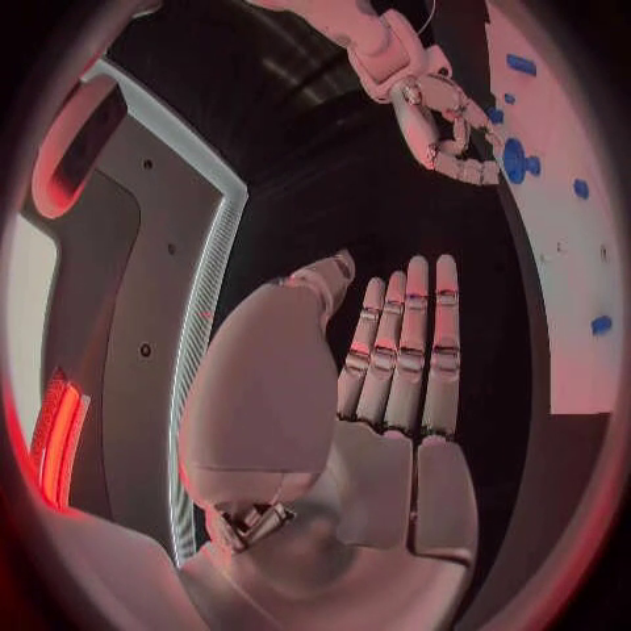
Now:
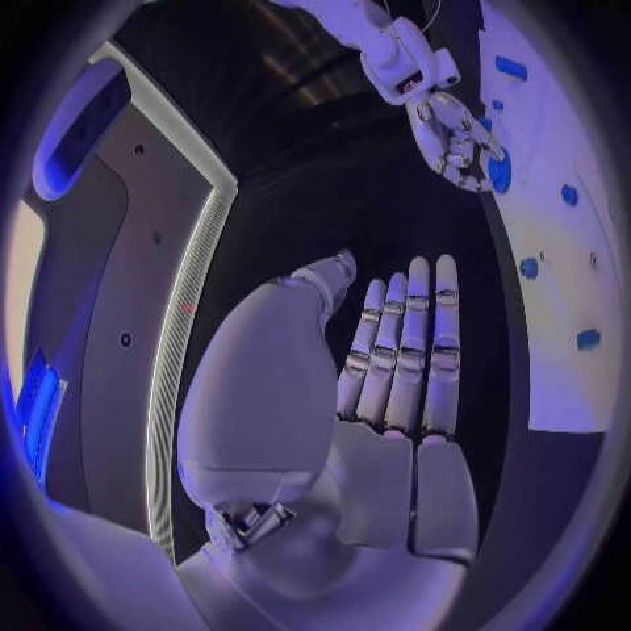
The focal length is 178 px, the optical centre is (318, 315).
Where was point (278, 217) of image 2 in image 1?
[290, 220]
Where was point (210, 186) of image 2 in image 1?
[221, 194]
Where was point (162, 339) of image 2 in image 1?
[182, 348]
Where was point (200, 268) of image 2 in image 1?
[215, 276]
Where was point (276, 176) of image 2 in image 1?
[286, 179]
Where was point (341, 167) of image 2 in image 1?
[350, 165]
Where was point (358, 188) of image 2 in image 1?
[368, 185]
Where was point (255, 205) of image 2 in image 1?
[267, 210]
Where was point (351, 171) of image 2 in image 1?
[361, 168]
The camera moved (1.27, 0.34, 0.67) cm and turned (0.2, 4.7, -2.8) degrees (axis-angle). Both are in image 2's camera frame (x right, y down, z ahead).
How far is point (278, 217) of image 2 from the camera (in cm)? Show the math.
Match in image 1: (290, 220)
Lens distortion: too large to triangulate
Depth ≈ 101.6 cm
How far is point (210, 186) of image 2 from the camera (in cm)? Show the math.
Match in image 1: (221, 194)
Lens distortion: too large to triangulate
Depth ≈ 130.4 cm
